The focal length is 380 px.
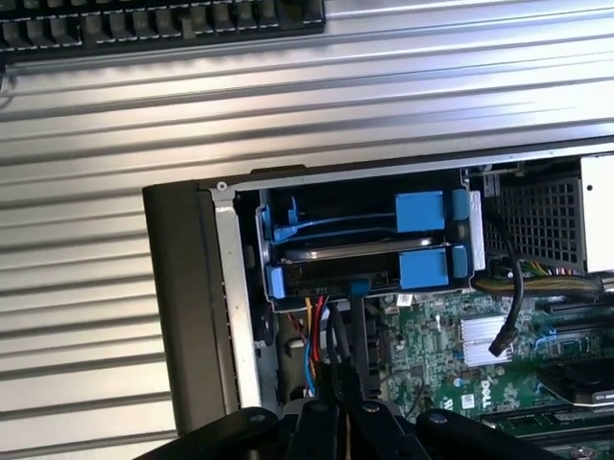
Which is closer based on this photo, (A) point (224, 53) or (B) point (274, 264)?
(B) point (274, 264)

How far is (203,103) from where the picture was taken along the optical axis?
1.175 ft

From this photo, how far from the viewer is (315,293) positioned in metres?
0.20

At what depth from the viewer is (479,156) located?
193 millimetres

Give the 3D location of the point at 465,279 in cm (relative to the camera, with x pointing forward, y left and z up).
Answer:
(21.2, -9.0, -2.5)

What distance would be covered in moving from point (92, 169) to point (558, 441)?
1.693ft

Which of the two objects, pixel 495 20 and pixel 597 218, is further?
pixel 495 20

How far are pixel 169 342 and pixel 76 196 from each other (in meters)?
0.24

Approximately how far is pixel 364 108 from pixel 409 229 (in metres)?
0.20

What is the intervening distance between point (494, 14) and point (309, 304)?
0.35 meters

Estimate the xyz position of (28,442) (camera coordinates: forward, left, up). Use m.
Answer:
(0.372, 0.276, -0.207)

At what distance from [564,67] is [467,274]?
29.5 cm

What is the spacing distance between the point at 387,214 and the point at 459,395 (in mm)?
232

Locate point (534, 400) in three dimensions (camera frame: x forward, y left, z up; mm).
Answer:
(361, -221, -161)

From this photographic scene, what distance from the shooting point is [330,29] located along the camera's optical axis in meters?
0.36

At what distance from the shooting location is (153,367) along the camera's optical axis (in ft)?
1.22

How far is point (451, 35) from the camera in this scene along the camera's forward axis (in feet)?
1.19

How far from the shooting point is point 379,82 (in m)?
0.36

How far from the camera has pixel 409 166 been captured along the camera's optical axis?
7.58 inches

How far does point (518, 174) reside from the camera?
0.23 meters
